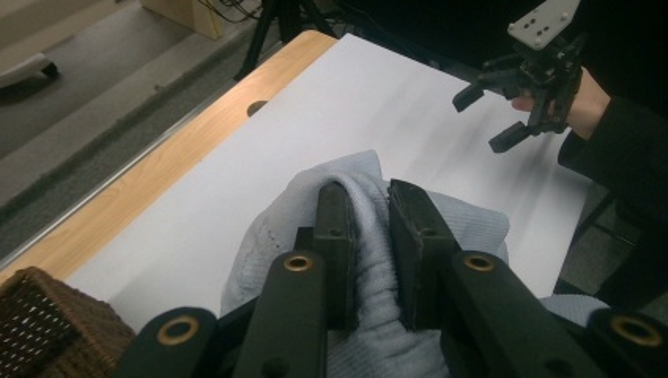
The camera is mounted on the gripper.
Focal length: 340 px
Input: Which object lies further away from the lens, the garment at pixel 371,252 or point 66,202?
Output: point 66,202
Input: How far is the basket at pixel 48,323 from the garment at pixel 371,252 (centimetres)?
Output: 42.0
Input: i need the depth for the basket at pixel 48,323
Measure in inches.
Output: 13.8
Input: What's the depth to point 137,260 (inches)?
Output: 17.1
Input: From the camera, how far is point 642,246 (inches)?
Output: 20.0
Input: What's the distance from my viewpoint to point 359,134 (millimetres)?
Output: 543
